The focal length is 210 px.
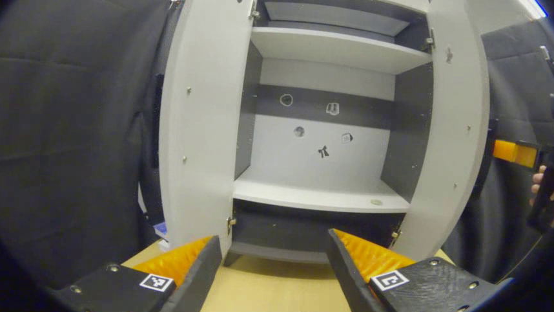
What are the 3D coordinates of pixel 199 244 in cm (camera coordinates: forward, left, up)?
(12.7, 5.3, -7.3)

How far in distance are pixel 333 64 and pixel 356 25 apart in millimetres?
193

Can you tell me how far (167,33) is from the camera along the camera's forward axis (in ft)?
2.719

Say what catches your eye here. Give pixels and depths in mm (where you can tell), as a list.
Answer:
- cabinet [328, 48]: 488 mm
- table [254, 298]

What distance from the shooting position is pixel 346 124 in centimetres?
69.2

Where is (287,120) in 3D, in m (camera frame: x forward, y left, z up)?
(0.709, -0.038, 0.139)

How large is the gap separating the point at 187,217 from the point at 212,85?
0.239 meters

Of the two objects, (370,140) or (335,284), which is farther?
(370,140)

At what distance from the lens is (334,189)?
60.3cm

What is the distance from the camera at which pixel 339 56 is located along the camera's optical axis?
1.769 ft

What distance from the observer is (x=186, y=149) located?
26.2cm

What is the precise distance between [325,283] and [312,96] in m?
0.723

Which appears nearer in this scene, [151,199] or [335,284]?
[335,284]

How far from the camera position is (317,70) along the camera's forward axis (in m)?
0.649

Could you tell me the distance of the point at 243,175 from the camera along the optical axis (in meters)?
0.638

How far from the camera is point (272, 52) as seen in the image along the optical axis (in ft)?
1.913

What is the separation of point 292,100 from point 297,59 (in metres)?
0.166

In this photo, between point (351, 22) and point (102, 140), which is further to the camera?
point (102, 140)
